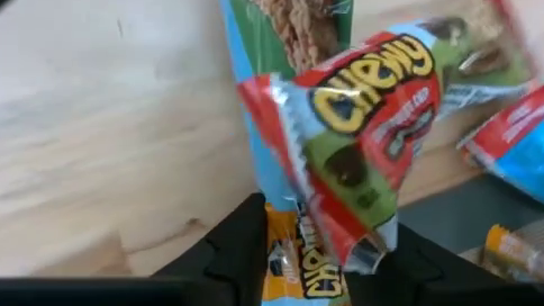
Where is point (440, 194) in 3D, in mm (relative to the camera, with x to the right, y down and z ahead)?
(66, 16, 142)

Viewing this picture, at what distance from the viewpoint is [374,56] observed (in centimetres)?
7.2

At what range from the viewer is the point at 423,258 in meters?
0.066

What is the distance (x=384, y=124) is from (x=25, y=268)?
118 mm

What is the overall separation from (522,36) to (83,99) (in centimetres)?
15.5

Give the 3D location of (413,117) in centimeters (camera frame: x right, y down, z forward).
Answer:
(2.8, -0.7, 7.1)

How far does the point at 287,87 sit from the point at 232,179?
6.4 centimetres

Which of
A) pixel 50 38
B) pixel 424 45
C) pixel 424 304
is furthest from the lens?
pixel 50 38

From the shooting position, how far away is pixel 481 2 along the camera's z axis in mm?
133

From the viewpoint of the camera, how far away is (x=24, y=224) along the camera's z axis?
11.5 cm

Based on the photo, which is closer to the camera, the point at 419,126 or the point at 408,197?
the point at 419,126

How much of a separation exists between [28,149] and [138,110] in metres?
0.036

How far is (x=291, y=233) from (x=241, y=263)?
30 mm

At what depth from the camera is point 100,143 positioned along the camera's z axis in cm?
11.7

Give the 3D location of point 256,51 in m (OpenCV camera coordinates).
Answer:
(-0.004, -0.024, 0.084)

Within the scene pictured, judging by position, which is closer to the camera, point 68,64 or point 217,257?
point 217,257

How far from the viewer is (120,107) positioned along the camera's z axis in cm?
11.8

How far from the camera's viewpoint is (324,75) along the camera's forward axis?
69mm

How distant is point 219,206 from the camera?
0.126 metres

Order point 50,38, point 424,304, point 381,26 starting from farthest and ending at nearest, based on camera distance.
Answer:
point 381,26
point 50,38
point 424,304

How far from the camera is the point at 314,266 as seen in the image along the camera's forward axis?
98 mm

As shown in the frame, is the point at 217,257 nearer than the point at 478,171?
Yes
